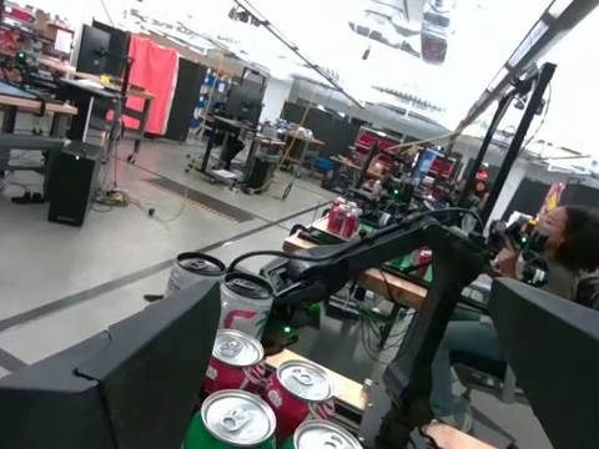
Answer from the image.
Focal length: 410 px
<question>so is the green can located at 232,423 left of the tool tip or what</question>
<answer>Yes.</answer>
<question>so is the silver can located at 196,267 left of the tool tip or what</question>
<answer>Yes.</answer>
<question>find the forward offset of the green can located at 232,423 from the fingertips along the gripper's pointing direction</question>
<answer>About 11.8 centimeters, forward only.</answer>
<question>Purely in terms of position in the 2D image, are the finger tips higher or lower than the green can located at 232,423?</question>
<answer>In the 2D image, the finger tips appear higher than the green can located at 232,423.</answer>
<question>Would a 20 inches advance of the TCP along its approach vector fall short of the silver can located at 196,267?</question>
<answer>No.</answer>
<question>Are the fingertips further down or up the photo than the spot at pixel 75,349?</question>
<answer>The fingertips are further up in the photo.</answer>
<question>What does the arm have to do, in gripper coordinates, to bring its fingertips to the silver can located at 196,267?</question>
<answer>Move 14.4 centimeters to the left, 13.0 centimeters down and 29.0 centimeters forward.</answer>
